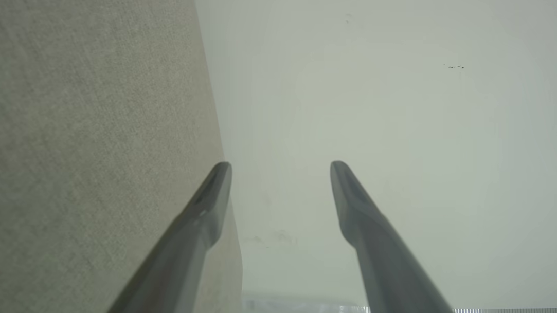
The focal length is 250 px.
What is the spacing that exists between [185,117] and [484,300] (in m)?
1.41

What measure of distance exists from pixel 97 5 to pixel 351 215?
0.20 m

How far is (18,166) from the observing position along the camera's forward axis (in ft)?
0.40

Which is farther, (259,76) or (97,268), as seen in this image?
(259,76)

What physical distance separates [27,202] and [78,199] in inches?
1.14

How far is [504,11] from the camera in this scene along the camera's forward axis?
1.506ft

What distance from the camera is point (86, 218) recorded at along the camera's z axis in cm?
16.0

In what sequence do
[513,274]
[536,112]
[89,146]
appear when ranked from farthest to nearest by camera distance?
[513,274], [536,112], [89,146]

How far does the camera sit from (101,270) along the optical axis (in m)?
0.17

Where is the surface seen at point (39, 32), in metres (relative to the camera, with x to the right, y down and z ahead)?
(-0.122, -0.063, 0.124)

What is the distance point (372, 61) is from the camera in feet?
1.78

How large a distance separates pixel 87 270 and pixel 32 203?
61 millimetres

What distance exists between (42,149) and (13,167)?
0.02m

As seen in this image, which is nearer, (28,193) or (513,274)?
(28,193)

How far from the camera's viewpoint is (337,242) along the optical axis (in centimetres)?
92.2

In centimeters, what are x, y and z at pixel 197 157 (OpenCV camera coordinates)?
(-10.3, 0.0, 32.1)

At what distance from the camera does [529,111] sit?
0.57 m

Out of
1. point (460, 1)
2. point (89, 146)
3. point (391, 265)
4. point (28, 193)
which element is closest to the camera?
point (391, 265)

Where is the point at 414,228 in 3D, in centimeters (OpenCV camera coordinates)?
(46.9, 25.1, 84.5)

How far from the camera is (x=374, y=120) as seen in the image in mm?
624

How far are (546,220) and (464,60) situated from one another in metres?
0.70

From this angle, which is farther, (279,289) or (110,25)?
(279,289)

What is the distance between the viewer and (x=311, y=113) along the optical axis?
62.5cm
